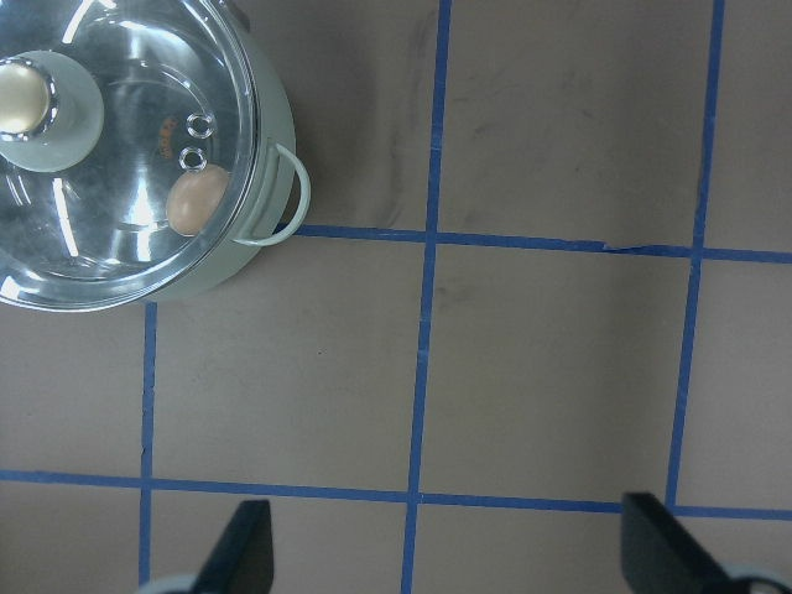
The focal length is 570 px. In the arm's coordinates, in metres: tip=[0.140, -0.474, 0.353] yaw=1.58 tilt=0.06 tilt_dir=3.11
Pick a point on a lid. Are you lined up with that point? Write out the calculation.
Lid: pixel (130, 120)
Spot straight below the gripper: (413, 349)
Offset right in the image ~ -0.212 m
Offset up in the image ~ 0.185 m
Image right, in the arm's axes = (cos(yaw), sin(yaw)) = (cos(1.58), sin(1.58)) = (-0.009, 1.000)
Image up, in the arm's axes = (-sin(yaw), cos(yaw)) = (-1.000, -0.009)
Move = offset right * image right + offset up * image up = -0.212 * (-0.009, 1.000) + 0.185 * (-1.000, -0.009) = (-0.183, -0.214) m
Target = tip + move = (0.140, -0.474) + (-0.183, -0.214) = (-0.043, -0.688) m
Distance to move = sqrt((-0.183)**2 + (-0.214)**2) = 0.282 m
Lined up (within 0.02 m)? 0.282 >= 0.02, so no
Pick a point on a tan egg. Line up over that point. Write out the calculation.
Tan egg: pixel (196, 192)
Spot straight below the gripper: (413, 349)
Offset right in the image ~ -0.160 m
Offset up in the image ~ 0.128 m
Image right, in the arm's axes = (cos(yaw), sin(yaw)) = (cos(1.58), sin(1.58)) = (-0.009, 1.000)
Image up, in the arm's axes = (-sin(yaw), cos(yaw)) = (-1.000, -0.009)
Move = offset right * image right + offset up * image up = -0.160 * (-0.009, 1.000) + 0.128 * (-1.000, -0.009) = (-0.127, -0.161) m
Target = tip + move = (0.140, -0.474) + (-0.127, -0.161) = (0.013, -0.635) m
Distance to move = sqrt((-0.127)**2 + (-0.161)**2) = 0.205 m
Lined up already (within 0.02 m)? 0.205 >= 0.02, so no
